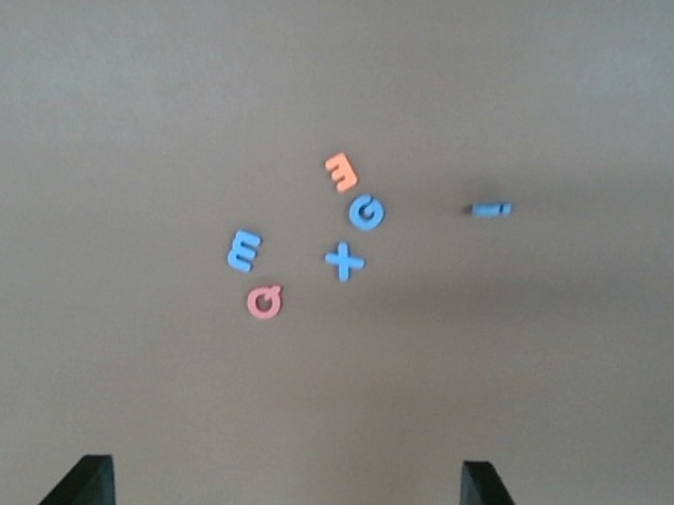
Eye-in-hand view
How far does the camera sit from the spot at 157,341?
60.0 cm

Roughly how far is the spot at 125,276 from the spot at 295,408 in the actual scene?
22.3 cm

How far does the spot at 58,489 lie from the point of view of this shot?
12.7 cm

